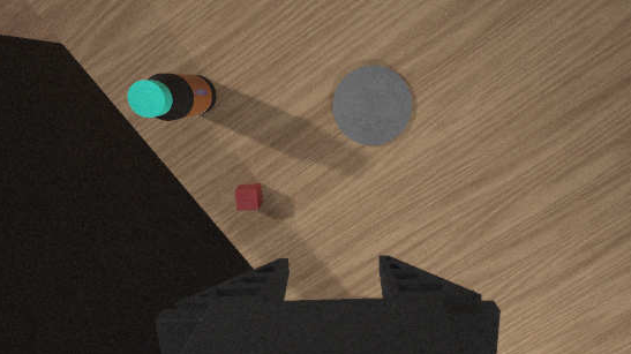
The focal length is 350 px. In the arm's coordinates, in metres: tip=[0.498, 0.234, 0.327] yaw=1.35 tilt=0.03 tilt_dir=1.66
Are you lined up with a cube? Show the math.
Cube: at (248, 197)
Spot straight below the gripper: (335, 151)
Offset right in the picture ≈ -0.099 m
Offset up in the picture ≈ -0.045 m
Picture right, in the arm's axes = (cos(yaw), sin(yaw)) = (cos(1.35), sin(1.35)) = (0.219, 0.976)
Picture up, in the arm's axes = (-sin(yaw), cos(yaw)) = (-0.976, 0.219)
Move = offset right × picture right + offset up × picture up = -0.099 × (0.219, 0.976) + (-0.045) × (-0.976, 0.219) = (0.022, -0.106) m
New position = tip + move = (0.498, 0.234) + (0.022, -0.106) = (0.520, 0.128) m
Length of the move = √(0.022² + (-0.106)²) = 0.108 m
Lined up (within 0.02 m)? 0.108 ≥ 0.02, so no
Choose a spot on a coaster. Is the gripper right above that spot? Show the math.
Coaster: at (372, 105)
Spot straight below the gripper: (335, 151)
Offset right in the picture ≈ 0.044 m
Offset up in the picture ≈ 0.051 m
Picture right, in the arm's axes = (cos(yaw), sin(yaw)) = (cos(1.35), sin(1.35)) = (0.219, 0.976)
Picture up, in the arm's axes = (-sin(yaw), cos(yaw)) = (-0.976, 0.219)
Move = offset right × picture right + offset up × picture up = 0.044 × (0.219, 0.976) + 0.051 × (-0.976, 0.219) = (-0.040, 0.054) m
New position = tip + move = (0.498, 0.234) + (-0.040, 0.054) = (0.458, 0.288) m
Length of the move = √((-0.040)² + 0.054²) = 0.067 m
Lined up (within 0.02 m)? 0.067 ≥ 0.02, so no
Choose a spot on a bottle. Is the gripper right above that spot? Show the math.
Bottle: at (172, 96)
Spot straight below the gripper: (335, 151)
Offset right in the picture ≈ -0.136 m
Offset up in the picture ≈ 0.072 m
Picture right, in the arm's axes = (cos(yaw), sin(yaw)) = (cos(1.35), sin(1.35)) = (0.219, 0.976)
Picture up, in the arm's axes = (-sin(yaw), cos(yaw)) = (-0.976, 0.219)
Move = offset right × picture right + offset up × picture up = -0.136 × (0.219, 0.976) + 0.072 × (-0.976, 0.219) = (-0.100, -0.117) m
New position = tip + move = (0.498, 0.234) + (-0.100, -0.117) = (0.398, 0.117) m
Length of the move = √((-0.100)² + (-0.117)²) = 0.154 m
Lined up (within 0.02 m)? 0.154 ≥ 0.02, so no
